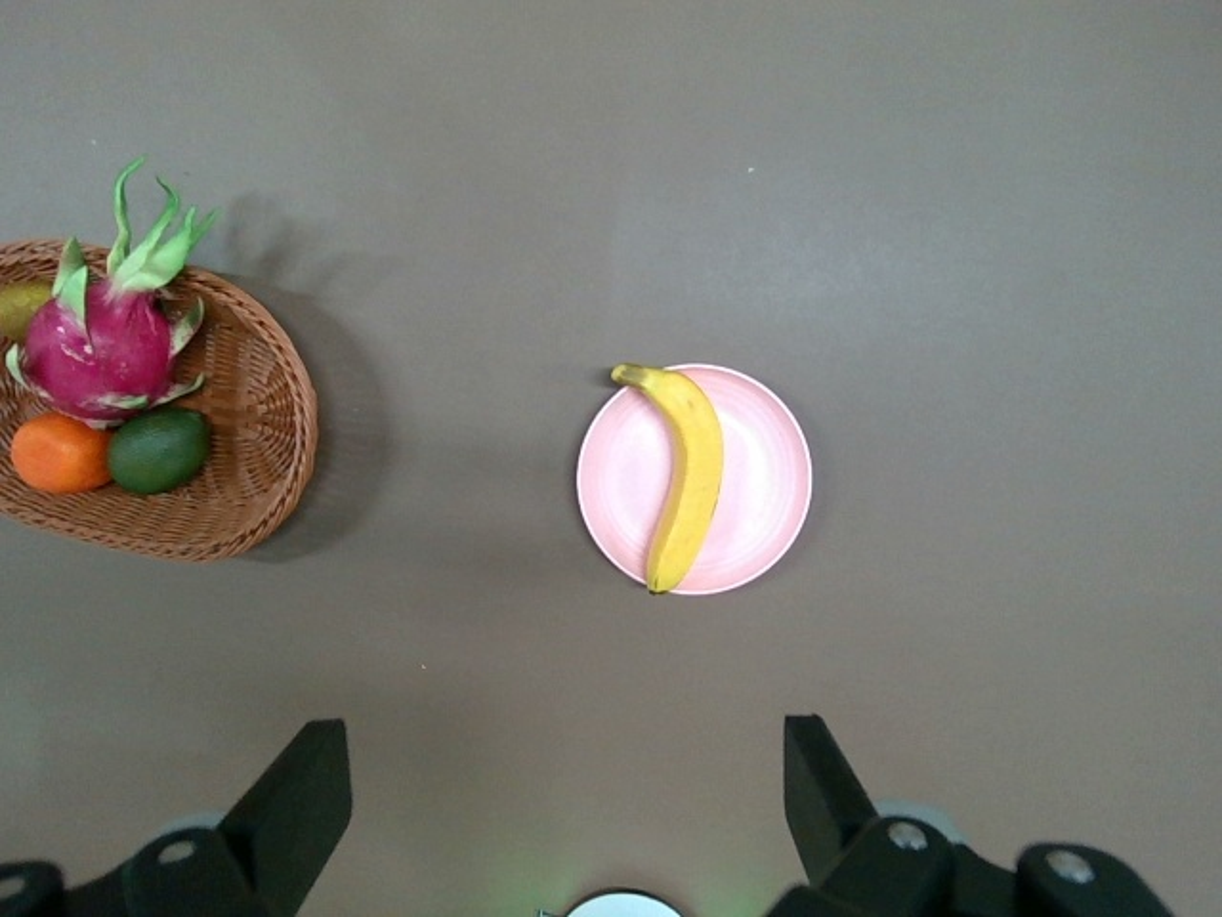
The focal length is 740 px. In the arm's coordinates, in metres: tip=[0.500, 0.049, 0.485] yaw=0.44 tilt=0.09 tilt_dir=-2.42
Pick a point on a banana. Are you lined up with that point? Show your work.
Banana: pixel (694, 425)
Spot straight below the gripper: (646, 453)
Gap right in the picture ~ 0.039 m
Gap up in the picture ~ 0.027 m
Picture right, in the arm's axes = (cos(yaw), sin(yaw)) = (cos(0.44), sin(0.44)) = (0.905, 0.426)
Picture up, in the arm's axes = (-sin(yaw), cos(yaw)) = (-0.426, 0.905)
Move = gap right * picture right + gap up * picture up = 0.039 * (0.905, 0.426) + 0.027 * (-0.426, 0.905) = (0.024, 0.041) m
Target = tip + move = (0.500, 0.049) + (0.024, 0.041) = (0.524, 0.090) m
Distance to move = sqrt(0.024**2 + 0.041**2) = 0.048 m
Lined up (within 0.02 m)? 0.048 >= 0.02, so no
